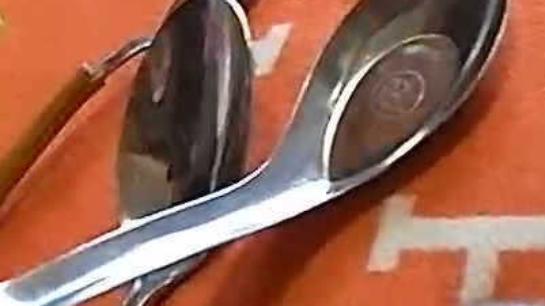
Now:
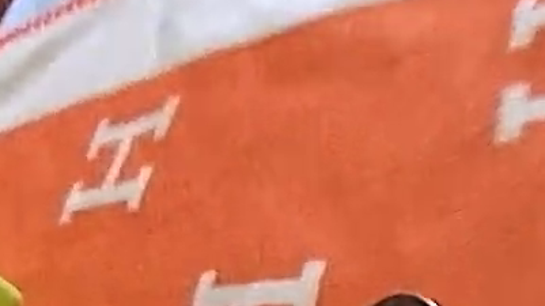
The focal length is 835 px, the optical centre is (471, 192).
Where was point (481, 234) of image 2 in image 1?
out of view
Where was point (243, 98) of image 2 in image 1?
out of view
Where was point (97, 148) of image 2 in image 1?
out of view
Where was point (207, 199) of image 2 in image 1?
out of view
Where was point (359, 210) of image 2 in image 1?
out of view
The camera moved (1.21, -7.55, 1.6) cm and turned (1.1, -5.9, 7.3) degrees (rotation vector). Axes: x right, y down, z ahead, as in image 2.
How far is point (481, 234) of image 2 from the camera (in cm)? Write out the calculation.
Same point in image 1: out of view, so can't triangulate
Depth by eye ≈ 18.8 cm
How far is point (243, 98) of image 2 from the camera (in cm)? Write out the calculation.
Same point in image 1: out of view, so can't triangulate
Depth by eye ≈ 25.8 cm
